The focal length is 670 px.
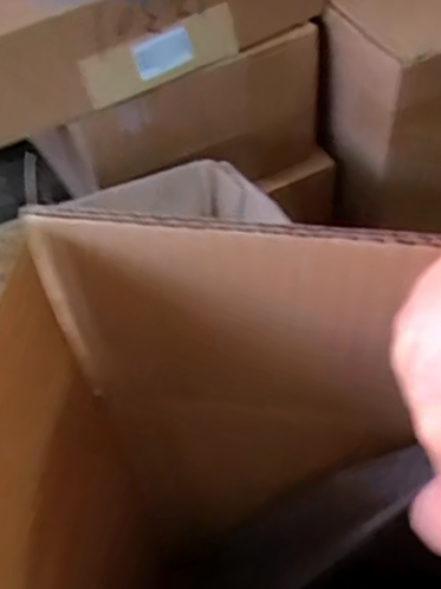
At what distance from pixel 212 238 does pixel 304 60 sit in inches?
19.15

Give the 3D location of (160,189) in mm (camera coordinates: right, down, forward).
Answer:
(-52, -92, 591)

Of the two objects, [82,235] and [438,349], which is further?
[82,235]

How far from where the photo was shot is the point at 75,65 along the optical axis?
544 mm

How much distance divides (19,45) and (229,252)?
394mm

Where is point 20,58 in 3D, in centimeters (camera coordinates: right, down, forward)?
(-15.2, -18.0, 52.2)

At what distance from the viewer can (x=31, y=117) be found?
55.9 cm

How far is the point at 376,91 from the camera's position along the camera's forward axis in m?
0.61

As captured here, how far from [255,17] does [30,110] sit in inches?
8.46

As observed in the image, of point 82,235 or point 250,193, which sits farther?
point 250,193

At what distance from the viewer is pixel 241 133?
2.099 feet

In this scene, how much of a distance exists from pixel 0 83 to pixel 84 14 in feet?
0.27

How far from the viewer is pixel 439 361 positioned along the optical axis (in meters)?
0.14

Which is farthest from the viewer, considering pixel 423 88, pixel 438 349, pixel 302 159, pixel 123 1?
pixel 302 159

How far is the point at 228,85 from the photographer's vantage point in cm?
60.6

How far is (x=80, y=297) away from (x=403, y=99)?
1.532 ft

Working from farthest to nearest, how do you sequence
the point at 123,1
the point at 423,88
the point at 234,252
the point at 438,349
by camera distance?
1. the point at 423,88
2. the point at 123,1
3. the point at 234,252
4. the point at 438,349

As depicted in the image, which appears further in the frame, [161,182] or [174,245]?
[161,182]

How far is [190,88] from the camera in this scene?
1.967 feet

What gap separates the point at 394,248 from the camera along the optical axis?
184 millimetres

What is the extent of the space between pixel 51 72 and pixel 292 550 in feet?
1.35

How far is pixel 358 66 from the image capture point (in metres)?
0.62

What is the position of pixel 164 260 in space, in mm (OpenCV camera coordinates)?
(-16, -10, 200)
